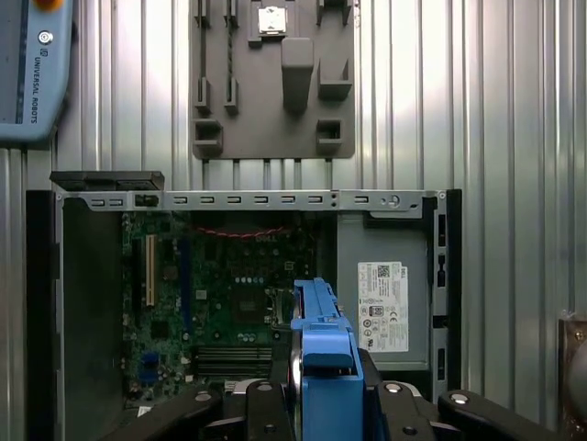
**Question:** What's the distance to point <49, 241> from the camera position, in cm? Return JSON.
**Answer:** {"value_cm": 29.8}

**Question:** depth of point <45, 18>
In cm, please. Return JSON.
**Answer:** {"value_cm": 43.3}

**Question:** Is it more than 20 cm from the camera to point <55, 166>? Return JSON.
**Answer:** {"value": true}

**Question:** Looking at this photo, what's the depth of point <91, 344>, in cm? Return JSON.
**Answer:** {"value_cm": 36.0}

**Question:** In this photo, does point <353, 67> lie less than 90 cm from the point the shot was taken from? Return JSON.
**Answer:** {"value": true}

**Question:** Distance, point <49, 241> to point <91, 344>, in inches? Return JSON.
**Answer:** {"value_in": 4.8}

